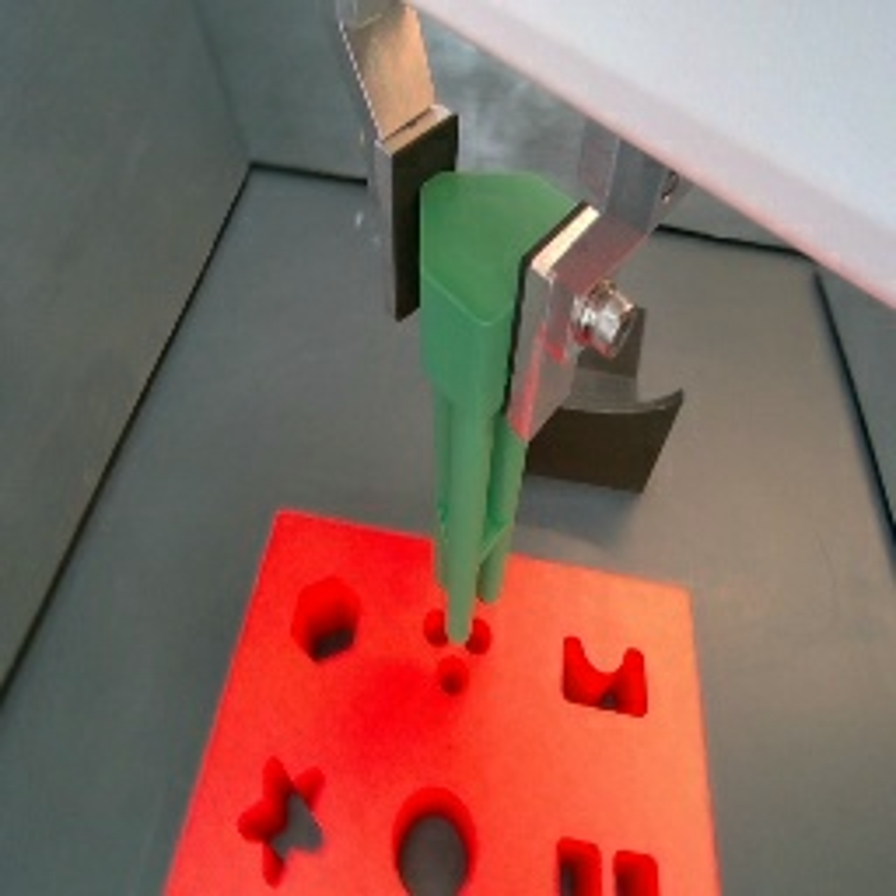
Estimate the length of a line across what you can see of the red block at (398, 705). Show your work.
True span ≈ 22.8 cm
Opposite edges: (222, 705), (698, 705)
Apparent span = 698 − 222 = 476 px
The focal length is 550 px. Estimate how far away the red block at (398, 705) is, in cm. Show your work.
Depth = focal length × true span / apparent span = 550 × 22.8 / 476 = 26.3 cm
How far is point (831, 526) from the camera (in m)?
0.369
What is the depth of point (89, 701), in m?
0.303
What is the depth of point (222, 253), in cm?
48.1
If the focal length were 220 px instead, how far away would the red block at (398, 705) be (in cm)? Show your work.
Depth = focal length × true span / apparent span = 220 × 22.8 / 476 = 10.5 cm
